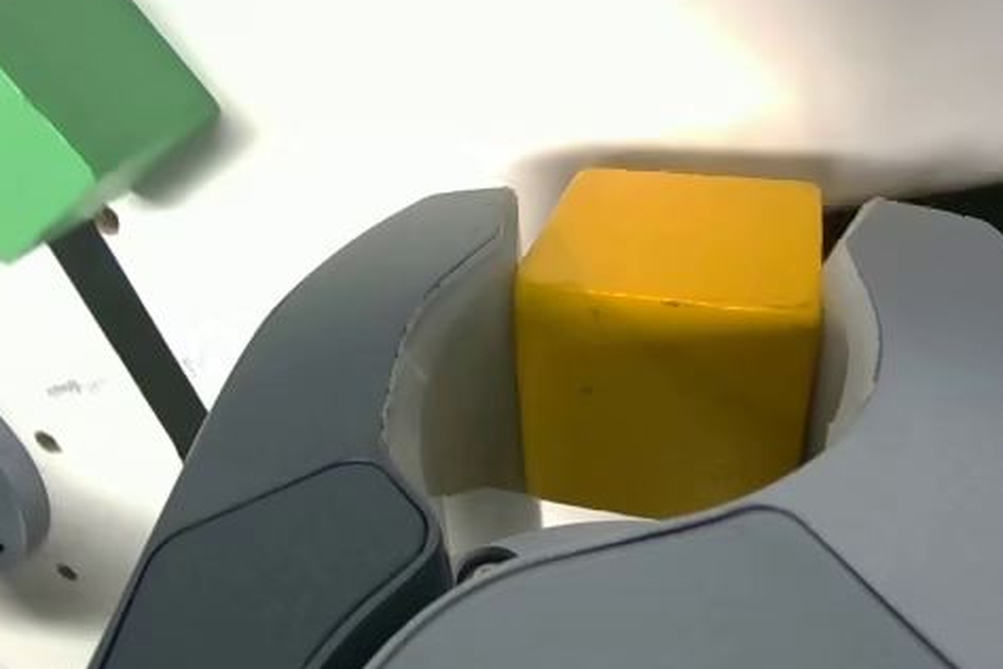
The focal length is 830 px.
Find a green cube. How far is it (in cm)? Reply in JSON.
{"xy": [32, 94], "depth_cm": 14.8}
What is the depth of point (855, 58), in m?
0.144
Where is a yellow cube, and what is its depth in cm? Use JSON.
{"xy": [720, 373], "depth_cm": 10.5}
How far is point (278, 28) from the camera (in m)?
0.171
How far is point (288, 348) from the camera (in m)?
0.091
